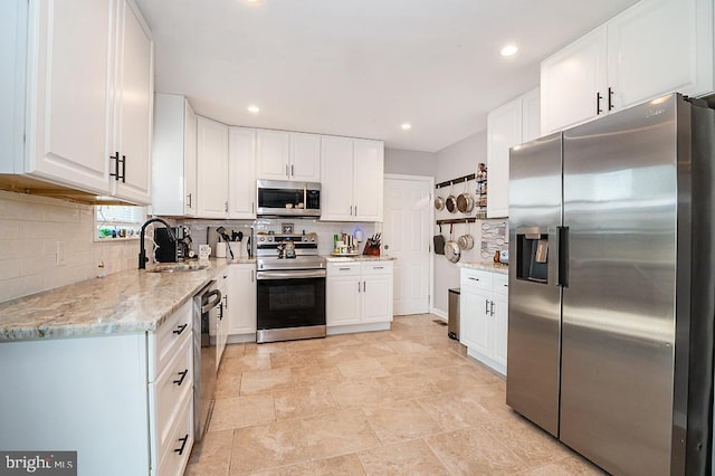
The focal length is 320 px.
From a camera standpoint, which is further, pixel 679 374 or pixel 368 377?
pixel 368 377

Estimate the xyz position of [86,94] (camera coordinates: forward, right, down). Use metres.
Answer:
(1.27, -1.07, -0.57)

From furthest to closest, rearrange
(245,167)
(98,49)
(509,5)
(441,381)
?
(245,167)
(441,381)
(509,5)
(98,49)

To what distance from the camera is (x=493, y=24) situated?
195 centimetres

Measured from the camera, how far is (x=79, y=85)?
4.00 feet

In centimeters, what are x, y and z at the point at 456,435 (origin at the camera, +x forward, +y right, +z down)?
(199, 61, 123)

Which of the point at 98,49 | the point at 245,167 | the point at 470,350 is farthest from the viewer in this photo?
the point at 245,167

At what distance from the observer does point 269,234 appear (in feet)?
13.5

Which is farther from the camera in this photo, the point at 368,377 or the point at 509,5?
the point at 368,377

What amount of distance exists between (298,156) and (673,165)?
345 centimetres

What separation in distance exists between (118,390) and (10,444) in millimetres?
330

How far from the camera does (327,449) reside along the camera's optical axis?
1854 millimetres

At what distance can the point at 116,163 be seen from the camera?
1.52 meters

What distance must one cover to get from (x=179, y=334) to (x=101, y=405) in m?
0.42

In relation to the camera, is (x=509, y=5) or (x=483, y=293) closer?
(x=509, y=5)

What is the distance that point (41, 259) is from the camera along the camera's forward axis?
156 centimetres

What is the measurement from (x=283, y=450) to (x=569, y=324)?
70.0 inches

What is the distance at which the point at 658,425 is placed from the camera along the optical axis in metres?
1.41

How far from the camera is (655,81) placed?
169 centimetres

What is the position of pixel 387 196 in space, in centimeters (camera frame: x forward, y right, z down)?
(479, 44, -63)

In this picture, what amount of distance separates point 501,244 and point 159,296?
329cm

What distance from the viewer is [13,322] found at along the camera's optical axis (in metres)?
1.02

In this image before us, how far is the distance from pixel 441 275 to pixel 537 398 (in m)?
2.80
